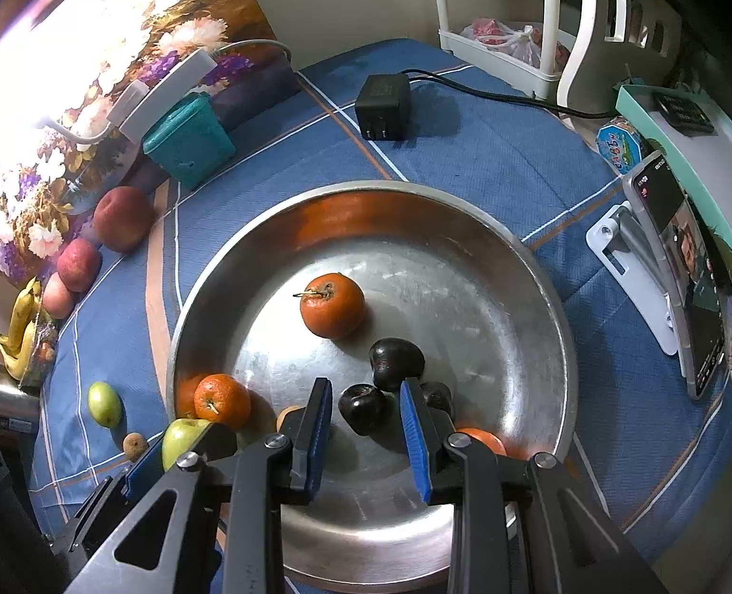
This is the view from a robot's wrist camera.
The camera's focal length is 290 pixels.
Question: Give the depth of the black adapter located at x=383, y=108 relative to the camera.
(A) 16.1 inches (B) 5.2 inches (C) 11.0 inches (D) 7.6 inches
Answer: (D)

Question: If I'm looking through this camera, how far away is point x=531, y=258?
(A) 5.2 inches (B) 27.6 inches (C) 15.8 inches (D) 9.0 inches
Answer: (A)

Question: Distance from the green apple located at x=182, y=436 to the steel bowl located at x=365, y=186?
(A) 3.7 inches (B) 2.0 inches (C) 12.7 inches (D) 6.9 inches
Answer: (D)

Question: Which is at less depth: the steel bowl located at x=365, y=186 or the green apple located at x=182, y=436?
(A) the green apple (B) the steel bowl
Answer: (A)

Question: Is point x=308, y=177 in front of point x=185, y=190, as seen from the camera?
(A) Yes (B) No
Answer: (A)

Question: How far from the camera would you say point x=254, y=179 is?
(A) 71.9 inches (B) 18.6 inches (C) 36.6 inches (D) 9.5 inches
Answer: (D)

